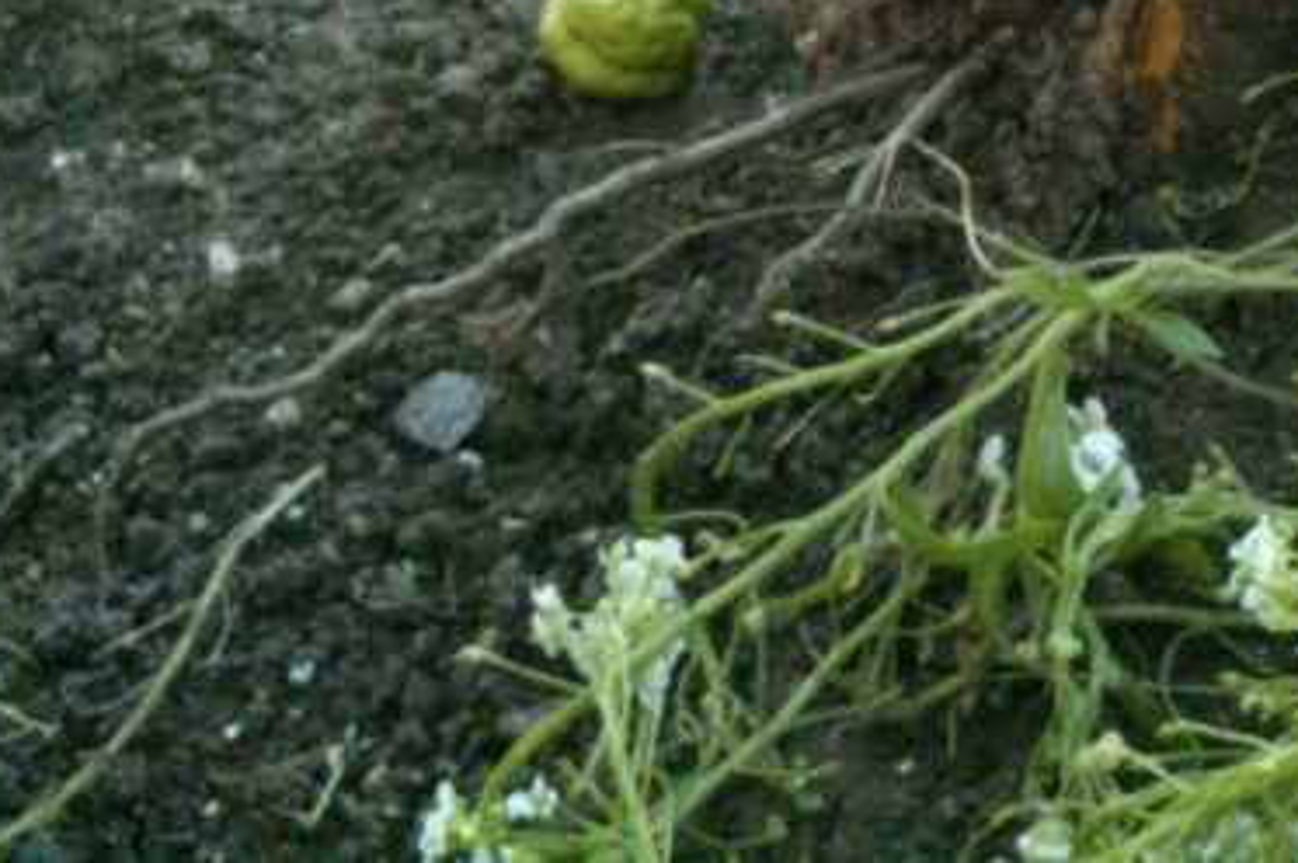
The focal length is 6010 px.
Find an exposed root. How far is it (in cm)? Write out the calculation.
Pixel: (509, 255)
Endpoints: (106, 464), (913, 67)
Size in pixels = √((913 - 106)² + (464 - 67)²) = 899 px
Real size ≈ 13.2 cm
Depth = focal length · real size / size in pixels = 6010 · 13.2 / 899 = 88.2 cm
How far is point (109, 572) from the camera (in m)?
0.866
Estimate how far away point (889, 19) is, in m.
0.900
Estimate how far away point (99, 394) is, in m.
0.887
